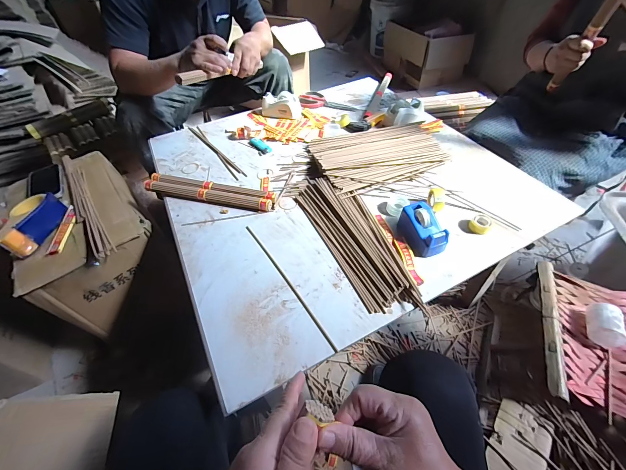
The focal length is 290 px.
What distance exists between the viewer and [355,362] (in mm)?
843

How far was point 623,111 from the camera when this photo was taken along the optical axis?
720 millimetres

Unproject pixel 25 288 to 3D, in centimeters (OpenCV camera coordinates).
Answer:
(-58.0, 10.7, 58.1)

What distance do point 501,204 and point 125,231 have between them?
2.789 ft

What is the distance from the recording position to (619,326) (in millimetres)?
529

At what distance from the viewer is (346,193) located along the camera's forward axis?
2.135 ft

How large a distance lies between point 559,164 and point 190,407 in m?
0.948

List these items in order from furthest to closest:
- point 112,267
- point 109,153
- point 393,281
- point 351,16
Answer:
point 351,16 → point 109,153 → point 112,267 → point 393,281

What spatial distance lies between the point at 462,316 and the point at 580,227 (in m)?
0.652

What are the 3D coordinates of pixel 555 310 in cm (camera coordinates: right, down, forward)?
(49.5, 15.4, 58.9)

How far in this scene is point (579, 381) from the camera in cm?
52.2

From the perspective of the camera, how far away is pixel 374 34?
209.7 cm

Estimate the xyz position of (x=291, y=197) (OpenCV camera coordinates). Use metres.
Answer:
(-0.051, -0.085, 0.664)

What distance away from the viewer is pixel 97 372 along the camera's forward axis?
834mm

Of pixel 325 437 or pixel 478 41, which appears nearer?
pixel 325 437

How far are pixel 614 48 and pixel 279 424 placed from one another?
3.491ft

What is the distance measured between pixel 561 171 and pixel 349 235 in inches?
23.19

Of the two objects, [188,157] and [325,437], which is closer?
[325,437]

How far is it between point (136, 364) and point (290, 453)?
3.053 ft

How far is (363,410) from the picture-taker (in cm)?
22.5

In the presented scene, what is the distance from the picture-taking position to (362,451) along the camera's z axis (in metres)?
0.210

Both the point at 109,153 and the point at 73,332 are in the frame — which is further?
the point at 109,153

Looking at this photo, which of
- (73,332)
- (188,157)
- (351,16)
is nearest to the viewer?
(188,157)
